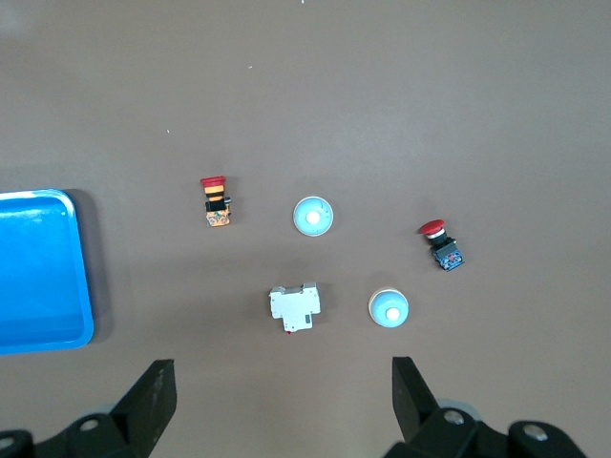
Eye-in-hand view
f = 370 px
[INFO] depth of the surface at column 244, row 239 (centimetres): 60.9
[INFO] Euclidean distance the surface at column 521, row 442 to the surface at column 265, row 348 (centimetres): 57.2
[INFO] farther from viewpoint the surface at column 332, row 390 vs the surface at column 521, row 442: surface at column 332, row 390
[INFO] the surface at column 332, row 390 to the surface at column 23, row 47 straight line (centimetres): 75.3
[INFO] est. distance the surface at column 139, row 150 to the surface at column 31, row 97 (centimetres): 19.2
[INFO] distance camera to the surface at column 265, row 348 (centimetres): 63.0
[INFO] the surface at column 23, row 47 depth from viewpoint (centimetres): 57.9
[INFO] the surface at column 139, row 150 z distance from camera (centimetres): 59.5
